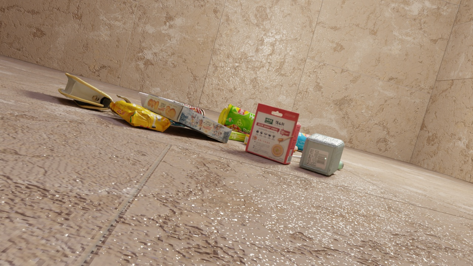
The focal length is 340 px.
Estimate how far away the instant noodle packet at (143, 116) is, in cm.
81.1
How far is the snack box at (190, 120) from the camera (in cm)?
92.1
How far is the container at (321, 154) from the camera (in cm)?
85.6
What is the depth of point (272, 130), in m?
0.82
